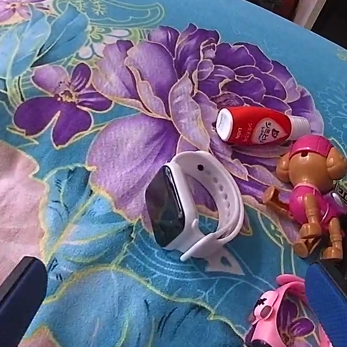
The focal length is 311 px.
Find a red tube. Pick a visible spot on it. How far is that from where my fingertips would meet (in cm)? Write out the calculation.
Where the fingertips would meet: at (173, 249), depth: about 13.1 cm
Red tube: at (256, 126), depth: about 20.2 cm
Ahead = object depth - fingertip depth = 20.2 - 13.1 = 7.1 cm
Right of the fingertips: about 5.6 cm
Down from the fingertips: about -6.3 cm
Total distance = sqrt(ahead^2 + right^2 + down^2) = sqrt(7.1^2 + 5.6^2 + (-6.3)^2) = 11.0 cm
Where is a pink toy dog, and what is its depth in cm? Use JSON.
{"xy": [311, 196], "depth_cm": 16.8}
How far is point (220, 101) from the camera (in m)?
0.232
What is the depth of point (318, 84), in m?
0.273
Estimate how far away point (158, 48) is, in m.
0.253
